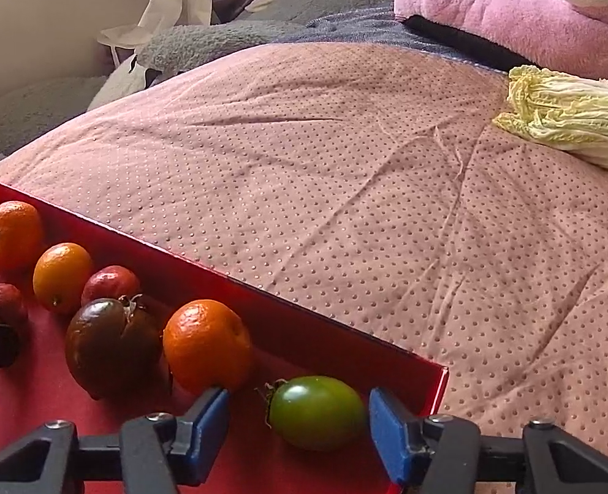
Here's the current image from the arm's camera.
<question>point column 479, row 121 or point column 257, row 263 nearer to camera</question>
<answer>point column 257, row 263</answer>
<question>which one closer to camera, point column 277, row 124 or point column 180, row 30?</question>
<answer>point column 277, row 124</answer>
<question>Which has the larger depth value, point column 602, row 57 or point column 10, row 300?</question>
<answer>point column 602, row 57</answer>
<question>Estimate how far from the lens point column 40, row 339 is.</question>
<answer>194 mm</answer>
